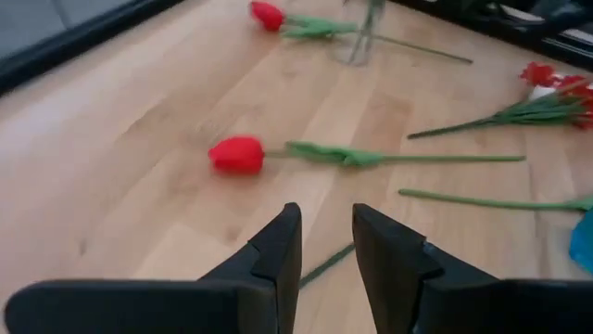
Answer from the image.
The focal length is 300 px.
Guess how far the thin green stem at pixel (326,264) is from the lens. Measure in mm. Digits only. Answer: 227
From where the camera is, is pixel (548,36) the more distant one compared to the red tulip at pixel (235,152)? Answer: Yes
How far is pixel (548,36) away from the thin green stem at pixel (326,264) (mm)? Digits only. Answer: 578
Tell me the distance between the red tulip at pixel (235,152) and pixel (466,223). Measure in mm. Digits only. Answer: 215
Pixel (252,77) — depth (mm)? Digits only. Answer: 350
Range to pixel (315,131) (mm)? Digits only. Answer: 312
